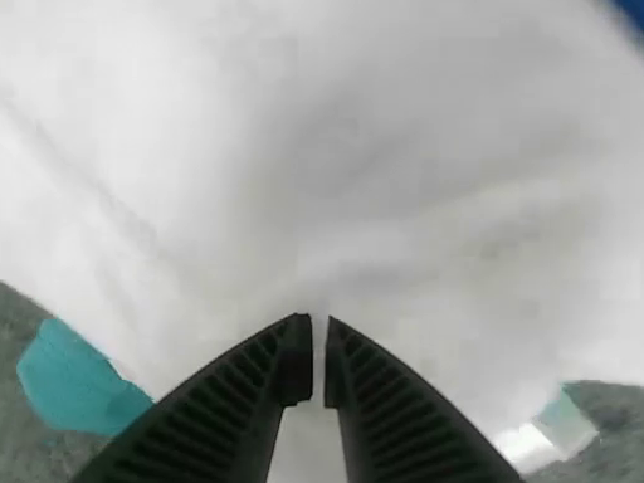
Checking: how far is the point at (x=13, y=333) from my camera right now? Answer in a sentence.

The point at (x=13, y=333) has a depth from the camera of 222mm.

how far away is the point at (x=66, y=150) from the camera in this shot
Answer in a sentence.

The point at (x=66, y=150) has a depth from the camera of 186mm.

Depth-wise, the point at (x=253, y=113) or the point at (x=3, y=340): which comes first? Answer in a sentence.

Checking the point at (x=253, y=113) against the point at (x=3, y=340), the one with less depth is the point at (x=253, y=113).

How far does the camera sit from the point at (x=102, y=196)? Answer in a sentence.

The range from the camera to the point at (x=102, y=196) is 186mm.

I'm wondering how far the point at (x=66, y=150) is from the point at (x=518, y=97). Answer in a sentence.

The point at (x=518, y=97) and the point at (x=66, y=150) are 144mm apart.

Give the 3D distance separating the point at (x=102, y=196) and the point at (x=253, y=113). Answer in a sentence.

The real-world distance between the point at (x=102, y=196) and the point at (x=253, y=113) is approximately 56mm.

